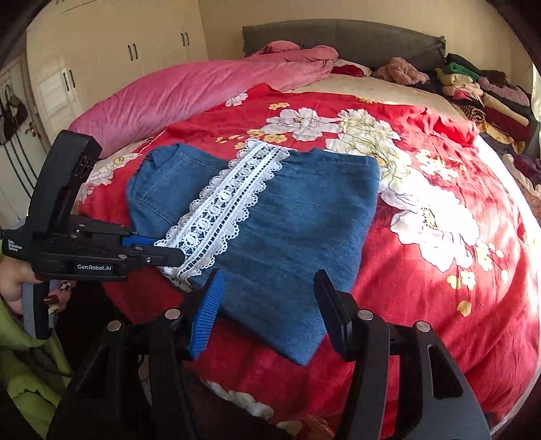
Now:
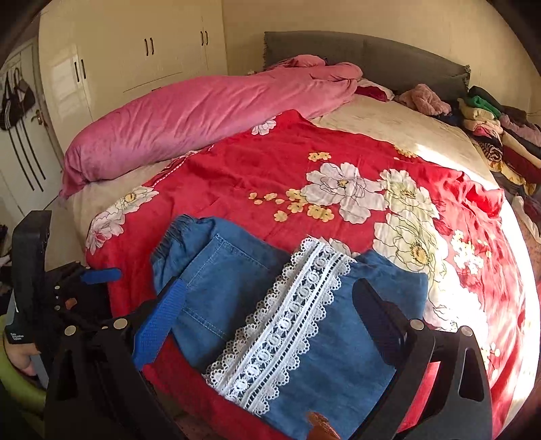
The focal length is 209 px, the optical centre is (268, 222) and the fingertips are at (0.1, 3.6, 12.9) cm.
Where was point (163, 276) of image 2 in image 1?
[134, 186]
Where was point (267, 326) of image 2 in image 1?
[209, 197]
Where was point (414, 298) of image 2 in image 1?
[361, 174]
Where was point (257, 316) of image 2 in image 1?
[202, 193]
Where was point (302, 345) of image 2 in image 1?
[241, 213]
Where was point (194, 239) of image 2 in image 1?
[162, 157]
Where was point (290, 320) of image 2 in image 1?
[230, 193]
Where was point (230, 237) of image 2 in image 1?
[192, 155]
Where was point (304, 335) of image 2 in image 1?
[244, 205]
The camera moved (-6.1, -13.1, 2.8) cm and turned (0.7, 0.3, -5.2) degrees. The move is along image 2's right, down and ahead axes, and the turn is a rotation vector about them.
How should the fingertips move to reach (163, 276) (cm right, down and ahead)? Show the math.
In image 1: (134, 186)
Lens distortion: too large to triangulate
Estimated depth ≈ 21.8 cm
Right of the camera ≈ -12.4 cm
Down from the camera ≈ 6.3 cm
Offset = (right, down, depth) − fingertips = (-12.4, 6.3, 21.8) − (0.1, 3.6, 12.9) = (-12.5, 2.7, 8.9) cm
Between the fingers? no
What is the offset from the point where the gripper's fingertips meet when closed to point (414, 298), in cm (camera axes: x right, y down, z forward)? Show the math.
In image 1: (361, 174)
Lens distortion: too large to triangulate
Estimated depth ≈ 18.8 cm
Right of the camera ≈ 17.1 cm
Down from the camera ≈ 8.9 cm
Offset = (right, down, depth) − fingertips = (17.1, 8.9, 18.8) − (0.1, 3.6, 12.9) = (17.0, 5.3, 5.9) cm
Between the fingers? no
